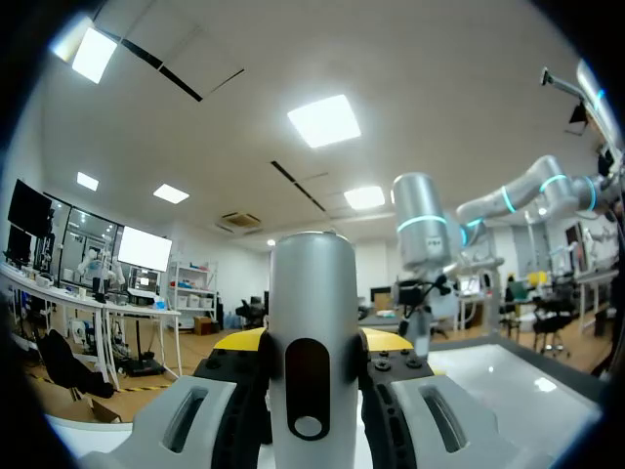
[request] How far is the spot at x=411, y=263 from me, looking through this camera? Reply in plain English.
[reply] The range from the camera to the spot at x=411, y=263 is 1.1 feet.
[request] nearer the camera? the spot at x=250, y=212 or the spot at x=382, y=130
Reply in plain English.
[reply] In the depth comparison of the spot at x=250, y=212 and the spot at x=382, y=130, the closer one is the spot at x=382, y=130.
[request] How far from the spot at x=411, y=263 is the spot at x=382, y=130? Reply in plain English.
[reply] The 3D distance between the spot at x=382, y=130 and the spot at x=411, y=263 comes to 7.1 feet.
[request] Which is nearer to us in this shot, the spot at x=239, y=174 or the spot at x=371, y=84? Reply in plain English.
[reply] Of the spot at x=239, y=174 and the spot at x=371, y=84, the shallower in depth is the spot at x=371, y=84.
